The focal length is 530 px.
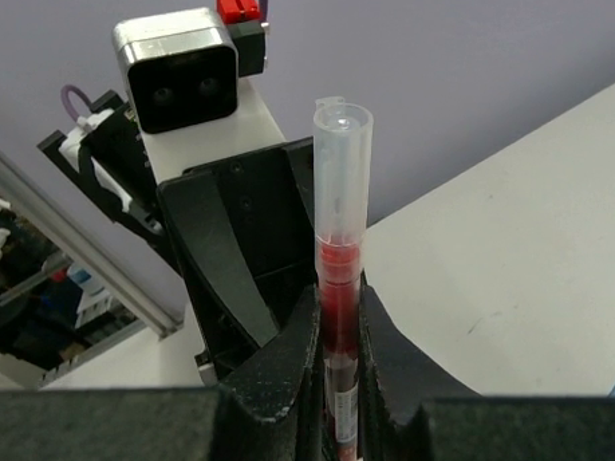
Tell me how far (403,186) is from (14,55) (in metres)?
0.541

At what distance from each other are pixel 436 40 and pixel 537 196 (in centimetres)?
25.0

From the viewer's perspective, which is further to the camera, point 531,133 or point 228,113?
point 531,133

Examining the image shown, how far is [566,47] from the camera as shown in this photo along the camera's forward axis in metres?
0.732

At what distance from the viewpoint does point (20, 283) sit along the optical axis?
1.450 meters

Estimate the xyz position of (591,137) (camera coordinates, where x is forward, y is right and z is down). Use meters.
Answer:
(0.674, 0.381, -0.125)

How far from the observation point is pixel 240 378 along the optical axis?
0.085 m

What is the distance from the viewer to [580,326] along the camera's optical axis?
19.72 inches

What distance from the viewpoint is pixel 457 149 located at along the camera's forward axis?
2.602 feet

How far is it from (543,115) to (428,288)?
0.359 meters

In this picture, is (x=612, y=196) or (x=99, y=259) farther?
(x=99, y=259)

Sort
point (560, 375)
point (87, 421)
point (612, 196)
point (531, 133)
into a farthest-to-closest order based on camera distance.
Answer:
point (531, 133), point (612, 196), point (560, 375), point (87, 421)

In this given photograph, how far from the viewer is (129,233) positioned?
2.568ft

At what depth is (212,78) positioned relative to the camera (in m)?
0.206

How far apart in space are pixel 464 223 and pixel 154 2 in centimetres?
46.9

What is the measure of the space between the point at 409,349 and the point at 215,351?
0.144 m

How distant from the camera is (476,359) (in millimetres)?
540

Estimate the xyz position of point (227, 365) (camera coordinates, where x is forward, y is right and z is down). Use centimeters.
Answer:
(22.3, -3.3, 5.6)

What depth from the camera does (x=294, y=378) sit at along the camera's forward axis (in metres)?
0.083

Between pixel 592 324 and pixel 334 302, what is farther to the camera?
pixel 592 324

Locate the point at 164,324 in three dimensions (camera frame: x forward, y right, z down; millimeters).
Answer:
(856, -225, 149)

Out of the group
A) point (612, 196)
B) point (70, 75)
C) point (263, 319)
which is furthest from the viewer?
point (70, 75)

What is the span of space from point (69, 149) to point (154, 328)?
42.7 cm
